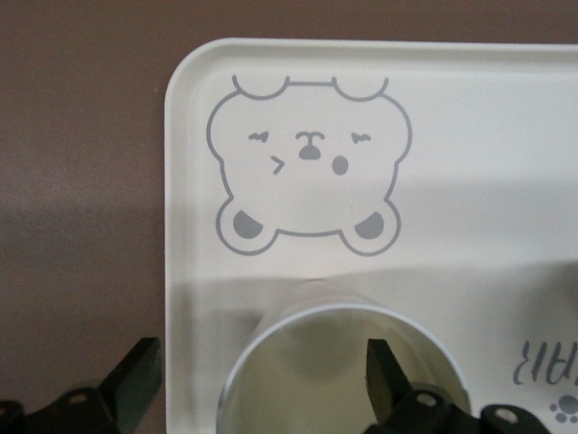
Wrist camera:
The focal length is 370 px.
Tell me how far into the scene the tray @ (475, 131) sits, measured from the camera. I'd say 191 mm.
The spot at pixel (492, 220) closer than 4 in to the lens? Nope
